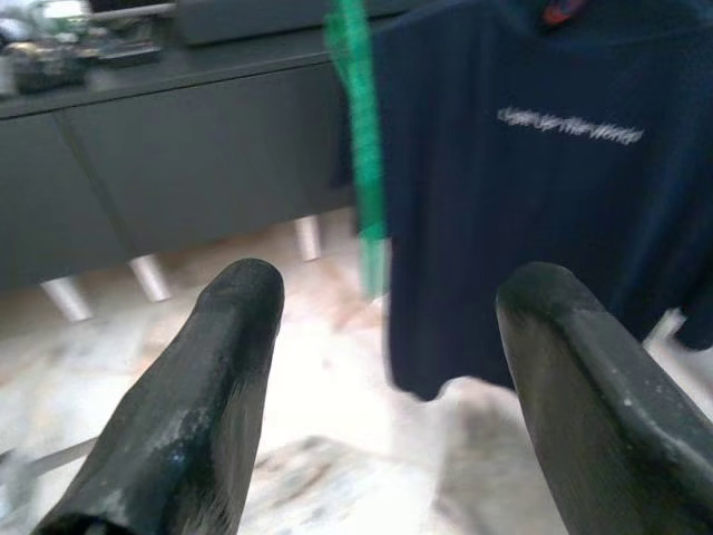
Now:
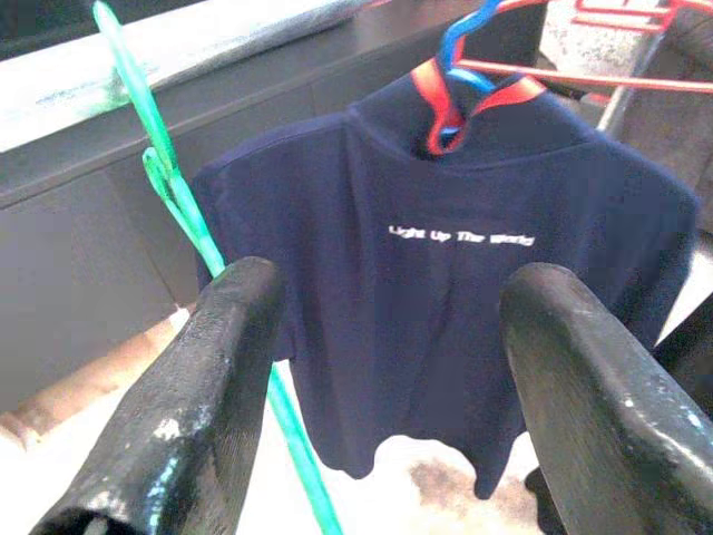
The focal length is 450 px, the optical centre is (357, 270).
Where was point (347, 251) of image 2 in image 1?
[462, 129]
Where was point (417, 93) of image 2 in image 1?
out of view
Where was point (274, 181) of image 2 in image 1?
[418, 45]
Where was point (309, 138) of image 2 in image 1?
[454, 9]
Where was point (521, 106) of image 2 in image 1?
out of view
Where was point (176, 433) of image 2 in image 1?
on the gripper
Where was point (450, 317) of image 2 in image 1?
[541, 222]
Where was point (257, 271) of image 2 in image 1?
on the gripper
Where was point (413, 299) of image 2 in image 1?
[511, 194]
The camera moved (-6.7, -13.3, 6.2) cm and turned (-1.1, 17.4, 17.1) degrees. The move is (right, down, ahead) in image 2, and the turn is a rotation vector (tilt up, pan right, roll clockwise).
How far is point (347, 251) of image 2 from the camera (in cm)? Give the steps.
In image 1: (462, 129)
Lens distortion: small
With the camera's turn undone = (462, 129) rotated by (1.1, -17.4, -17.1) degrees = (279, 117)
Parallax in y = 117 - 251 = -134 px
Pixels from centre = 117 - 270 = -153 px
Depth = (focal length · move down - pixels from centre · move ahead) / parallax = (450 · (-13.3) - (-153) · 6.2) / (-134) = (-5985 - (-948.6)) / (-134) = -5036.4 / (-134) = 37.6 cm
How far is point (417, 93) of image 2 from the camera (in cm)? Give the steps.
In image 1: out of view, so can't triangulate
Estimated depth ≈ 26.5 cm
